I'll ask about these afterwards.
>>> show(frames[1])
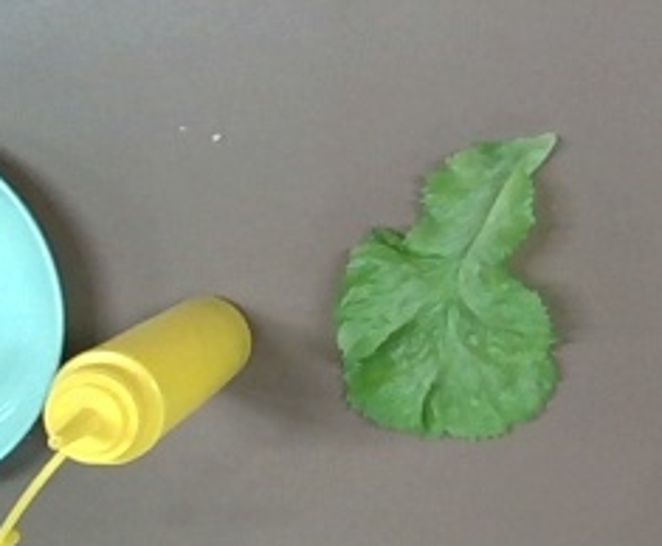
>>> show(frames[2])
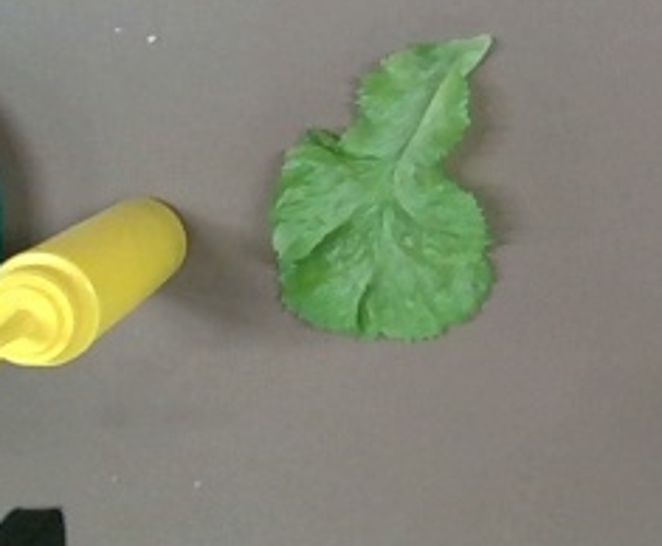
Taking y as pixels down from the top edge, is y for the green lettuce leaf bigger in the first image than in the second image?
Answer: yes
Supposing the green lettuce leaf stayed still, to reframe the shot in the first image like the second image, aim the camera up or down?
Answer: down
